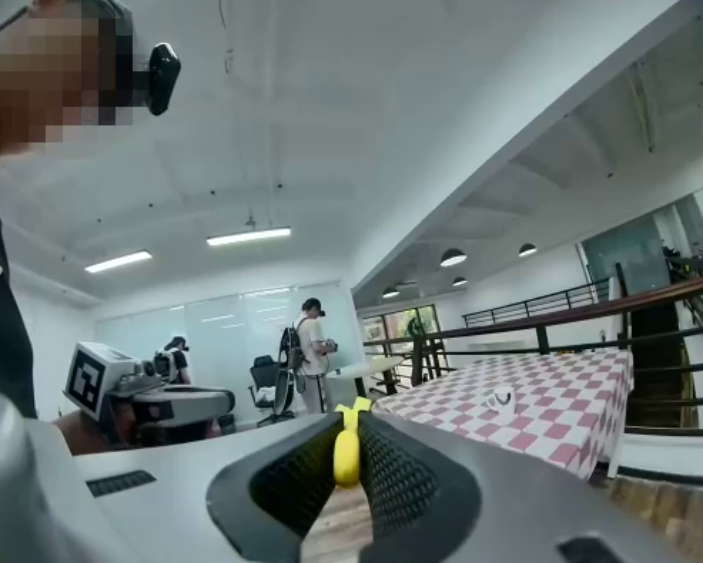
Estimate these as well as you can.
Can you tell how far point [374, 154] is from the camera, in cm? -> It's 268.4 cm away.
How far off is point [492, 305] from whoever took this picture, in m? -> Around 6.171 m.
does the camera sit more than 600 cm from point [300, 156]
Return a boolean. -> false
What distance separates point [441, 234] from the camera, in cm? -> Estimated at 494.9 cm.
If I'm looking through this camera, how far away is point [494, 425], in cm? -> Roughly 59.0 cm from the viewpoint.
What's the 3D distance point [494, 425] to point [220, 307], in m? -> Best guess: 3.934 m.
